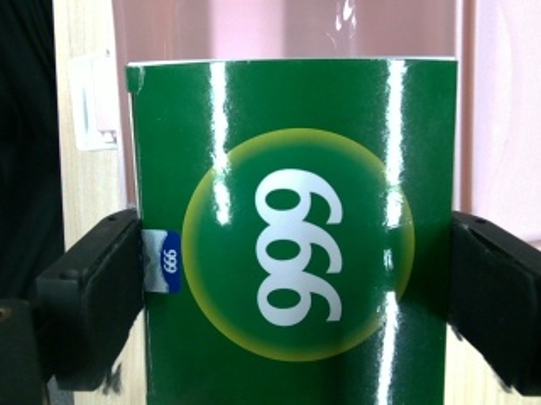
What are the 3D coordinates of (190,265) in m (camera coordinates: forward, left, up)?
(0.085, 0.019, -0.015)

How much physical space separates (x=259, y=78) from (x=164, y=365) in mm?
72

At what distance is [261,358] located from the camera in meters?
0.088

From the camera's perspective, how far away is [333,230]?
0.270 ft

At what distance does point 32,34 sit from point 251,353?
391mm

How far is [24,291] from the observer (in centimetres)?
34.8

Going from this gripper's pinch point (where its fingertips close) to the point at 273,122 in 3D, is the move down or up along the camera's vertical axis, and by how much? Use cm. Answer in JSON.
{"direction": "up", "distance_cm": 2.6}

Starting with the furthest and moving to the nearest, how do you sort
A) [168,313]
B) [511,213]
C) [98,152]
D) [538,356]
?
[98,152] > [511,213] > [168,313] > [538,356]

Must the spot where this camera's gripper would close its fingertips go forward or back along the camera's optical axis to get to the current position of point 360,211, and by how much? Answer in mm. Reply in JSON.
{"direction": "back", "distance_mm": 31}

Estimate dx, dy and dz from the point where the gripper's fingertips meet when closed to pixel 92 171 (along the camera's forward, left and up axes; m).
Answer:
(0.165, 0.142, 0.033)

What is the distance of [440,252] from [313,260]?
0.030m

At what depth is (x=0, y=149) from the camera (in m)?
0.308

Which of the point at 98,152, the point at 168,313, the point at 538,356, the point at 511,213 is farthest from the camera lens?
the point at 98,152

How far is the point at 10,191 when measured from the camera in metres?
0.324

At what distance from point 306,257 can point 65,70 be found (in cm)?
26.6

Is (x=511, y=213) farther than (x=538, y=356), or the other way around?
(x=511, y=213)

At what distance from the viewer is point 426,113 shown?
81 mm

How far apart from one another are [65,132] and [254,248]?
25.1 cm

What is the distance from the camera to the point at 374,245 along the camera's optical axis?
8.3 centimetres

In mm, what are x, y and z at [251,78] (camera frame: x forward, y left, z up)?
(77, 4, 26)

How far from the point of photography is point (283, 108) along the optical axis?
78mm

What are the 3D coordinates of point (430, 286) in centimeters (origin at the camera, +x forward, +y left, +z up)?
(8.7, -3.7, -2.0)

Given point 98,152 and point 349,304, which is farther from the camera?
point 98,152

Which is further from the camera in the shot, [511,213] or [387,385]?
[511,213]

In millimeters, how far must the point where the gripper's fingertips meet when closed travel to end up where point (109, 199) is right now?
213

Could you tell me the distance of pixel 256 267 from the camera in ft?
0.274
